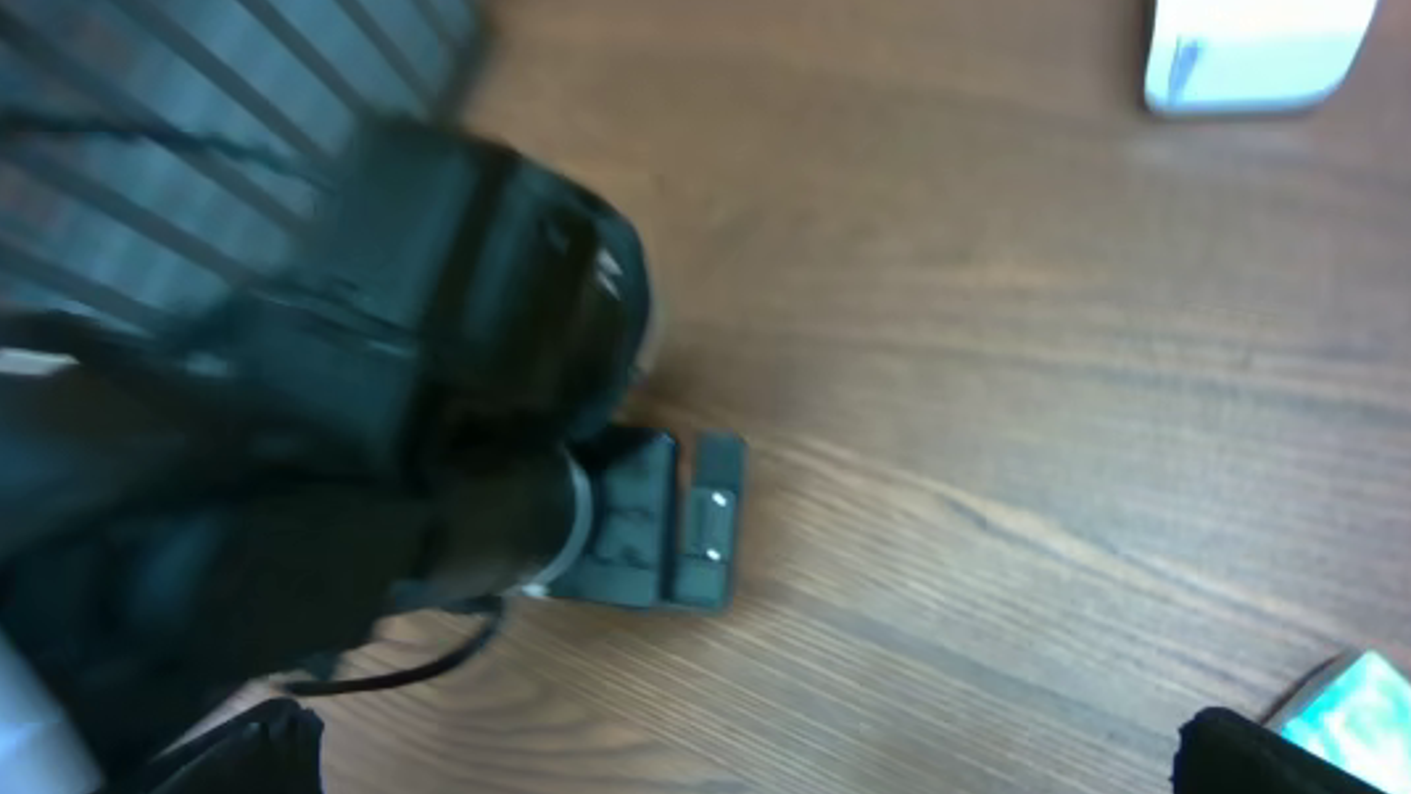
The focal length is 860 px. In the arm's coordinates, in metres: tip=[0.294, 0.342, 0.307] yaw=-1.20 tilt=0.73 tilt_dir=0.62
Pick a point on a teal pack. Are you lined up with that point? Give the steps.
Teal pack: at (1370, 729)
Going straight down, the gripper lands at: (918, 691)
Gap right in the picture ≈ 0.170 m
Gap up in the picture ≈ -0.012 m
Picture right, in the arm's axes = (cos(yaw), sin(yaw)) = (cos(-1.20), sin(-1.20)) = (0.362, -0.932)
Picture up, in the arm's axes = (-sin(yaw), cos(yaw)) = (0.932, 0.362)
Move = gap right × picture right + gap up × picture up = 0.170 × (0.362, -0.932) + (-0.012) × (0.932, 0.362) = (0.050, -0.163) m
Target = tip + move = (0.294, 0.342) + (0.050, -0.163) = (0.344, 0.179) m
Distance to move = √(0.050² + (-0.163)²) = 0.170 m
Lined up (within 0.02 m)? 0.170 ≥ 0.02, so no
